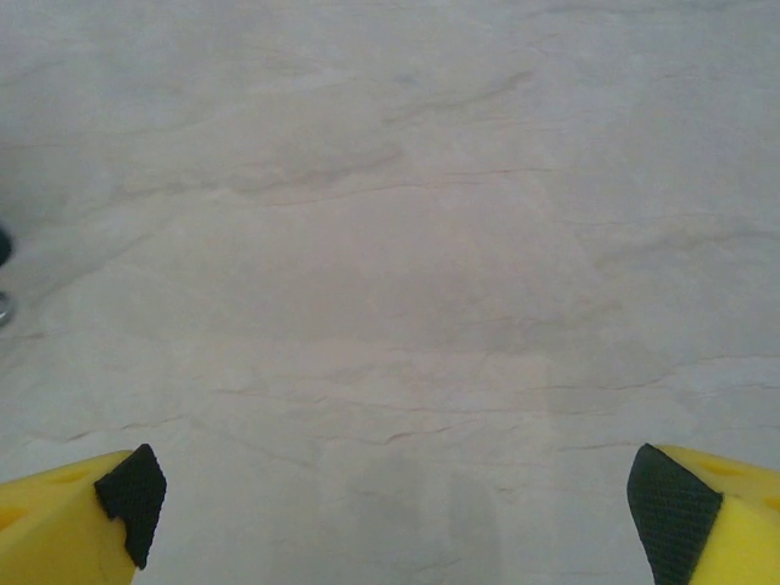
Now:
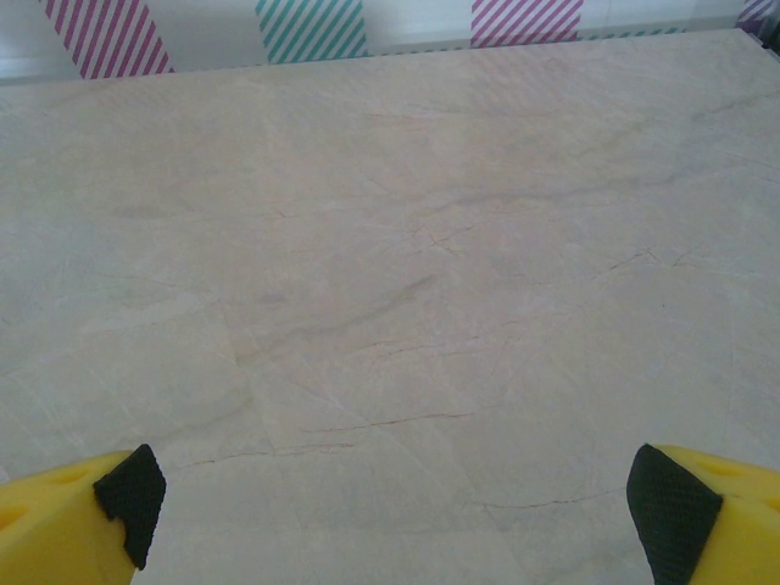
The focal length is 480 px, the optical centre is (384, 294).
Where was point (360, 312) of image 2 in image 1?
[474, 94]
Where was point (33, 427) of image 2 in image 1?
[238, 160]
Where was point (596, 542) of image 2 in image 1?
[633, 245]
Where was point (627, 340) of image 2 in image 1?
[668, 130]
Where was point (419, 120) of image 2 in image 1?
out of view
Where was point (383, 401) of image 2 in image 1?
[497, 158]
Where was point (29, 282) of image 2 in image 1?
[185, 47]
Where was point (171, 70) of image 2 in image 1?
out of view
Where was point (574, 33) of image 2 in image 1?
out of view
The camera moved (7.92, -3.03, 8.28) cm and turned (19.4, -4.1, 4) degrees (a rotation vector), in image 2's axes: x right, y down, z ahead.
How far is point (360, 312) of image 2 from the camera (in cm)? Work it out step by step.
In image 1: (474, 94)
Lens distortion: small
With the camera's turn undone = (474, 94) rotated by (-19.4, 4.1, -4) degrees = (494, 259)
Disparity in x = 494 - 360 = 134 px
Pixels from centre = 494 - 384 = 110 px
Depth = (focal length * move right - pixels from centre * move ahead) / disparity = (480 * 7.92 - 110 * 8.28) / 134 = (3801.6 - 910.8) / 134 = 2890.8 / 134 = 21.6 cm
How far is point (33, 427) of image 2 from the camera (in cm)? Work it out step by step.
In image 1: (238, 160)
Lens distortion: small
With the camera's turn undone = (238, 160) rotated by (-19.4, 4.1, -4) degrees = (276, 335)
Disparity in x = 276 - 33 = 243 px
Pixels from centre = 276 - 384 = -108 px
Depth = (focal length * move right - pixels from centre * move ahead) / disparity = (480 * 7.92 - (-108) * 8.28) / 243 = (3801.6 - (-894.24)) / 243 = 4695.84 / 243 = 19.3 cm
